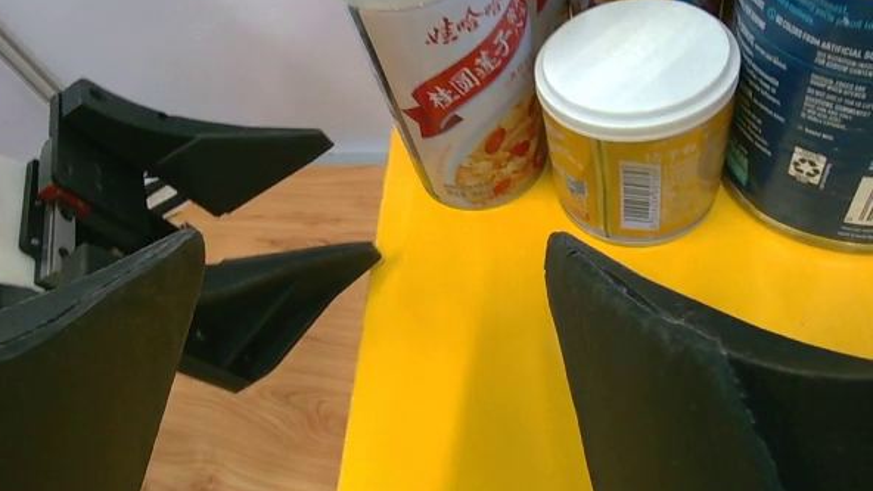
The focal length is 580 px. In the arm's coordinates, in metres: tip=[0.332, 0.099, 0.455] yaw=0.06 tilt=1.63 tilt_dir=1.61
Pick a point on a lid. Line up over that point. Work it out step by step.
Lid: at (639, 68)
Going straight down, the gripper lands at: (457, 392)
Gap right in the picture ~ 0.085 m
Gap up in the picture ~ 0.068 m
Picture right, in the arm's axes = (cos(yaw), sin(yaw)) = (cos(0.06), sin(0.06)) = (0.998, 0.060)
Picture up, in the arm's axes = (-sin(yaw), cos(yaw)) = (-0.060, 0.998)
Move = gap right * picture right + gap up * picture up = 0.085 * (0.998, 0.060) + 0.068 * (-0.060, 0.998) = (0.081, 0.073) m
Target = tip + move = (0.332, 0.099) + (0.081, 0.073) = (0.413, 0.172) m
Length of the move = sqrt(0.081**2 + 0.073**2) = 0.109 m
Lined up already (within 0.02 m)? 0.109 >= 0.02, so no
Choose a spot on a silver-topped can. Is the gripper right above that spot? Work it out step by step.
Silver-topped can: at (800, 159)
Going straight down, the gripper lands at: (457, 392)
Gap right in the picture ~ 0.128 m
Gap up in the picture ~ 0.042 m
Picture right, in the arm's axes = (cos(yaw), sin(yaw)) = (cos(0.06), sin(0.06)) = (0.998, 0.060)
Picture up, in the arm's axes = (-sin(yaw), cos(yaw)) = (-0.060, 0.998)
Move = gap right * picture right + gap up * picture up = 0.128 * (0.998, 0.060) + 0.042 * (-0.060, 0.998) = (0.125, 0.050) m
Target = tip + move = (0.332, 0.099) + (0.125, 0.050) = (0.457, 0.149) m
Length of the move = sqrt(0.125**2 + 0.050**2) = 0.135 m
Lined up (within 0.02 m)? 0.135 >= 0.02, so no
